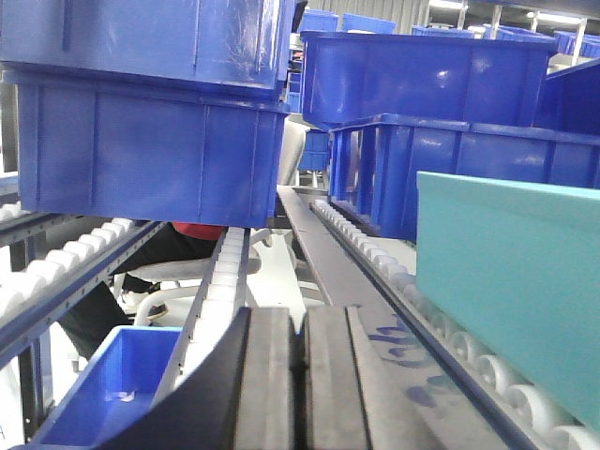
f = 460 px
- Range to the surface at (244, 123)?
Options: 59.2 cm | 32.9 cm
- 59.2 cm
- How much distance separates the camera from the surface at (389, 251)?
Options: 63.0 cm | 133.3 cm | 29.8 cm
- 63.0 cm
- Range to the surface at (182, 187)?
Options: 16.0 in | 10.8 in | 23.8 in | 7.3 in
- 23.8 in
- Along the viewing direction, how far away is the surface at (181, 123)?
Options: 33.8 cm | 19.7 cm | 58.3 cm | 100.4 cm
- 58.3 cm
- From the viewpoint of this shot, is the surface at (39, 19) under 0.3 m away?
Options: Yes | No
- No
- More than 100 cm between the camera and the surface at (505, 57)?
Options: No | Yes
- No
